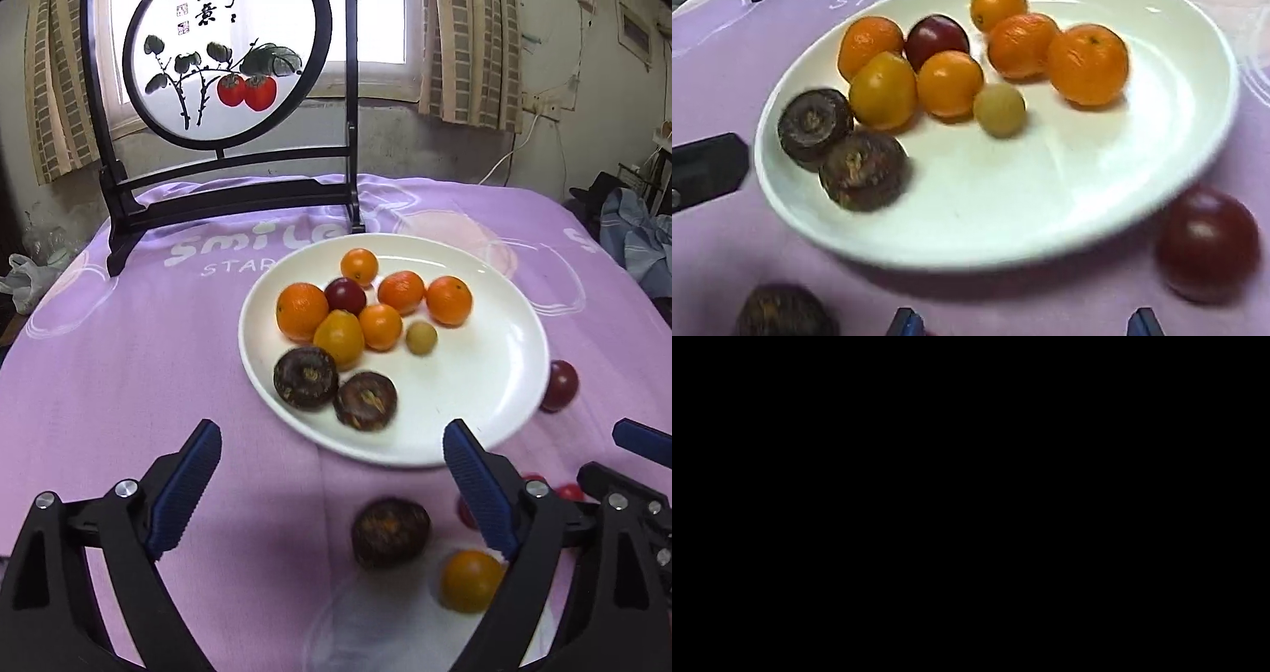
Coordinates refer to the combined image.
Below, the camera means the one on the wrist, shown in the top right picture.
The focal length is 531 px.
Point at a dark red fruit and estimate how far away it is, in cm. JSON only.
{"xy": [1208, 243], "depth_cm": 18.0}
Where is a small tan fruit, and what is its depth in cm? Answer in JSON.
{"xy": [999, 110], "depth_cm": 26.0}
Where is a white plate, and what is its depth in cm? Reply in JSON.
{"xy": [1111, 187], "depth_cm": 23.5}
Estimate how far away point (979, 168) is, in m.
0.259
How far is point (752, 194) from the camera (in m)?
0.277
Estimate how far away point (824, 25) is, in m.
0.399
